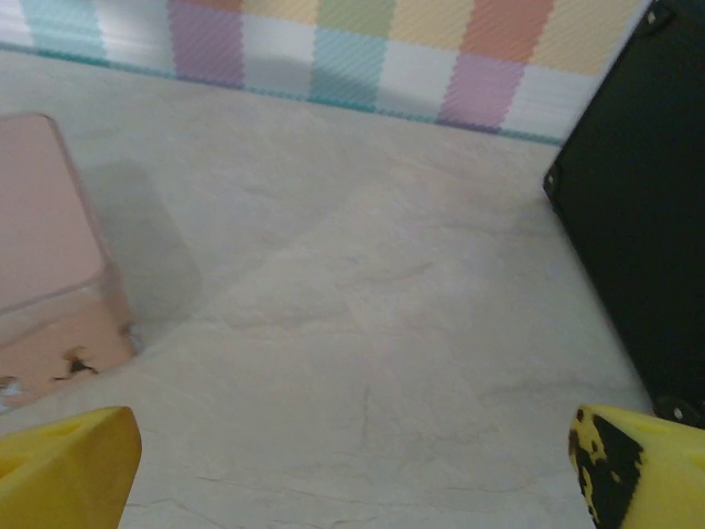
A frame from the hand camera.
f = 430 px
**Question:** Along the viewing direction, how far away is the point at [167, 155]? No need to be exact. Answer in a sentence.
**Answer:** The camera is separated from the point at [167, 155] by 43 centimeters.

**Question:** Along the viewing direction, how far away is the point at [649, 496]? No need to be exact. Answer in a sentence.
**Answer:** The camera is separated from the point at [649, 496] by 7 centimeters.

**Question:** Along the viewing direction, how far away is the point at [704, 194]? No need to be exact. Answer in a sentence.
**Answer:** The camera is separated from the point at [704, 194] by 28 centimeters.

